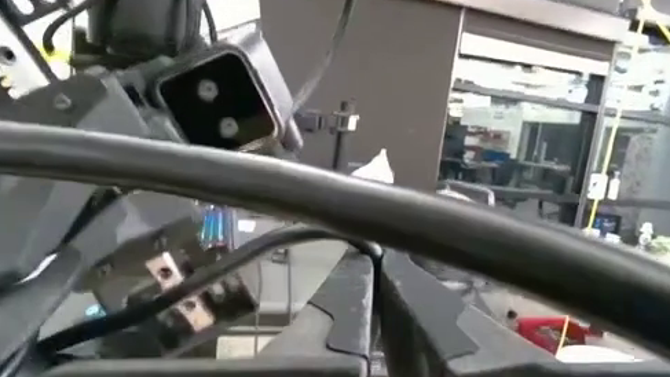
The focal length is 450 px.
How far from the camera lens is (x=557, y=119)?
378.7 cm

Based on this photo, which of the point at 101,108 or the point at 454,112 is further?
the point at 454,112

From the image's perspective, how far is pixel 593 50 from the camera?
12.142 feet

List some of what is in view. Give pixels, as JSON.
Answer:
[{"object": "cord", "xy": [312, 233]}]

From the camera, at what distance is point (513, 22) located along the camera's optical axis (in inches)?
140.30

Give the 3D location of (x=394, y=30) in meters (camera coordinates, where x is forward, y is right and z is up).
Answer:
(3.385, 0.452, 1.200)

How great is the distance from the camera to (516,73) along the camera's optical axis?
3653 mm

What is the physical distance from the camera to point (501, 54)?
141.70 inches

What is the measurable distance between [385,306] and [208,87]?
0.432ft

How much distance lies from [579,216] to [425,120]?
1.702 metres

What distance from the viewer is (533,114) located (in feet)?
12.295

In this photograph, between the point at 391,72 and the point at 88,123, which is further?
the point at 391,72

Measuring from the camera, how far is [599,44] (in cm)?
370.1

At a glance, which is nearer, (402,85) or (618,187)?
(402,85)

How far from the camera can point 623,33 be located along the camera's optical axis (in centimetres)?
364.6

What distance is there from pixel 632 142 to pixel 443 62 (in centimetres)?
201.7

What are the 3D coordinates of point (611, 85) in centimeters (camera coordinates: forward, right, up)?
(381.9, 239.5, 88.7)

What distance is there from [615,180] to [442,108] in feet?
6.221
